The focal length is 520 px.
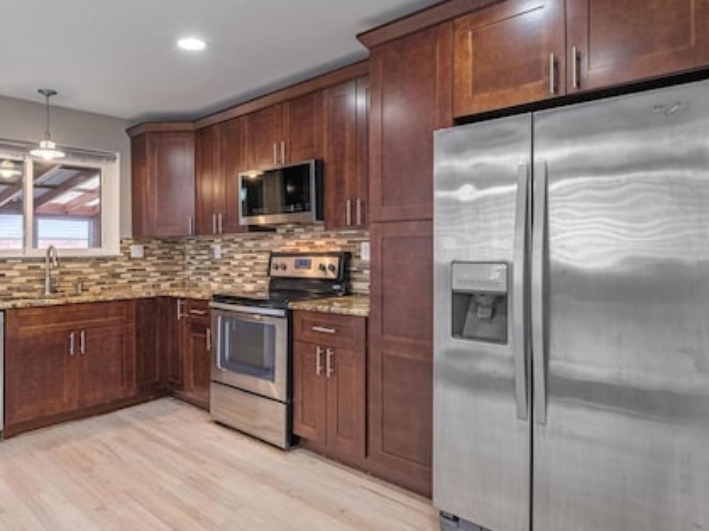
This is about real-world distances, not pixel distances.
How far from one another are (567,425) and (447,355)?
531 millimetres

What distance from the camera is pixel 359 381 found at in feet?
9.85

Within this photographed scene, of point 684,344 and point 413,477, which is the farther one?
point 413,477

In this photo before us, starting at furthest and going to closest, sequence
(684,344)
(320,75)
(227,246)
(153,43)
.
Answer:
(227,246) > (320,75) > (153,43) > (684,344)

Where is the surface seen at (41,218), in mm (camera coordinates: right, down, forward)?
(-2662, -396, 4058)

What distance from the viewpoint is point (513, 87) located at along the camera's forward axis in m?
2.38

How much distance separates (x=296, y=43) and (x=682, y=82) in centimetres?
193

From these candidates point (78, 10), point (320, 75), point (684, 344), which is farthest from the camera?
point (320, 75)

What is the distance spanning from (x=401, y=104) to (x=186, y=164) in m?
2.44

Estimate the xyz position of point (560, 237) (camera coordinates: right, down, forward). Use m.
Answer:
(0.77, -0.11, 2.12)

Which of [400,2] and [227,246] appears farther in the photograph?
[227,246]

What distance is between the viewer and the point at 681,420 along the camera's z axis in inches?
75.3

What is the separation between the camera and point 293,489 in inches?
111

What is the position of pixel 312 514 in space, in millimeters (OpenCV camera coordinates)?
(-219, 1230, 2554)

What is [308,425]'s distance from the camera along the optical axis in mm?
3263

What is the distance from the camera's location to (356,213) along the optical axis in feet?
11.0

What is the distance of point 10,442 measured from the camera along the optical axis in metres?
3.25

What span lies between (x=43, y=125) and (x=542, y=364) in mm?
4092

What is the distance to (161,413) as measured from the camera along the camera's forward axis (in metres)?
3.99

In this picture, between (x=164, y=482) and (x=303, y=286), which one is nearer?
(x=164, y=482)

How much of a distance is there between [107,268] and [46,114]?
1.41m

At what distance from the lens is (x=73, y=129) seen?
13.7 ft

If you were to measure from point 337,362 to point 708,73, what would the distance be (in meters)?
2.14
